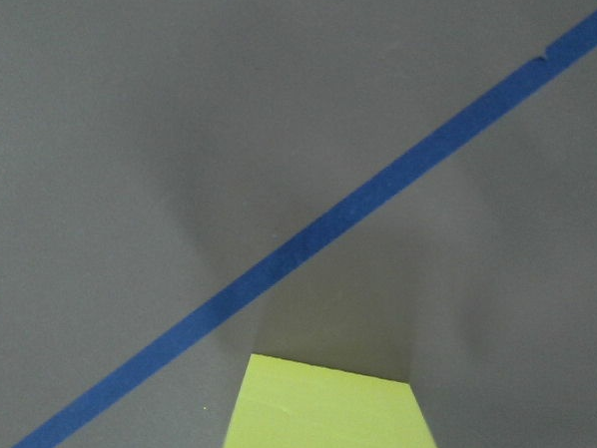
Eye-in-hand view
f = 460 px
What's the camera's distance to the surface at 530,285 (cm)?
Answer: Roughly 16.8 cm.
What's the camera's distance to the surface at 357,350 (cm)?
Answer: Roughly 17.2 cm.
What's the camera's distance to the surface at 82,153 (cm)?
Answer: Roughly 16.2 cm.
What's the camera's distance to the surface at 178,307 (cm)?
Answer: Roughly 17.0 cm.
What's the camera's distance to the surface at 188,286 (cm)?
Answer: Roughly 16.9 cm.
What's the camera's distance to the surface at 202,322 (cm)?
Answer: Roughly 17.1 cm.
